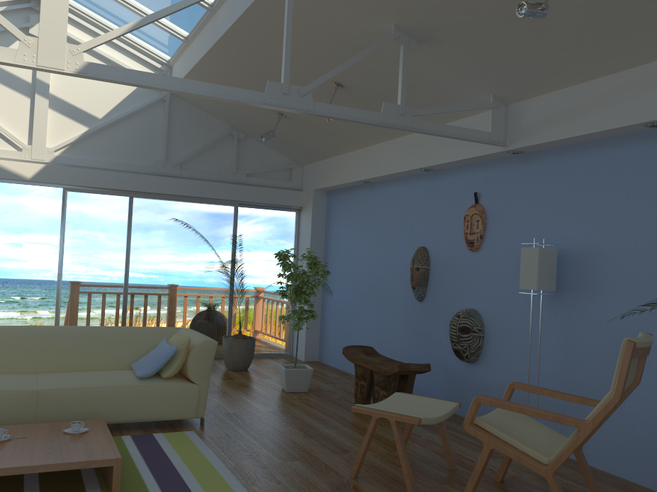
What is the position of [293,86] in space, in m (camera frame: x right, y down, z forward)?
(-0.22, -1.03, 4.06)

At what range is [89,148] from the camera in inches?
287

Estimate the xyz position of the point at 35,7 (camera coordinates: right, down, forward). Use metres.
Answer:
(-3.25, -2.64, 7.00)

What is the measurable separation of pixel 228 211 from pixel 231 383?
2452 mm

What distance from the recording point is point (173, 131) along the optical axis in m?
7.70

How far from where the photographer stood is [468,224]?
545cm

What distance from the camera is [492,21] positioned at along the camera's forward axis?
3943mm

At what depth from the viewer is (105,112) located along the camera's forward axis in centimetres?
736

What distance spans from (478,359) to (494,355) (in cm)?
21

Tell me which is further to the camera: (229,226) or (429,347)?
(229,226)

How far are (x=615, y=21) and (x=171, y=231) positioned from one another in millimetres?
5541

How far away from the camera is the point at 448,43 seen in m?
4.36

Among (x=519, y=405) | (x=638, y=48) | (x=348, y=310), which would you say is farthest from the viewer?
(x=348, y=310)

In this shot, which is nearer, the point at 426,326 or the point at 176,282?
the point at 426,326

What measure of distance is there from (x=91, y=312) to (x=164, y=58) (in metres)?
3.13

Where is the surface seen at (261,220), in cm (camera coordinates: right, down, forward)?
(-87, -33, 821)

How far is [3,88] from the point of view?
6906 mm

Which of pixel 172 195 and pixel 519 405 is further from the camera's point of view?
pixel 172 195

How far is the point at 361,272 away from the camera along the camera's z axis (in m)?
7.19

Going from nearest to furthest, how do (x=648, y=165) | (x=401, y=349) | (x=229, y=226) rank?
(x=648, y=165)
(x=401, y=349)
(x=229, y=226)

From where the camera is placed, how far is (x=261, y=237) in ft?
26.9

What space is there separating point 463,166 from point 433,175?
1.49ft

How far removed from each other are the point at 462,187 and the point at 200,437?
3055 mm
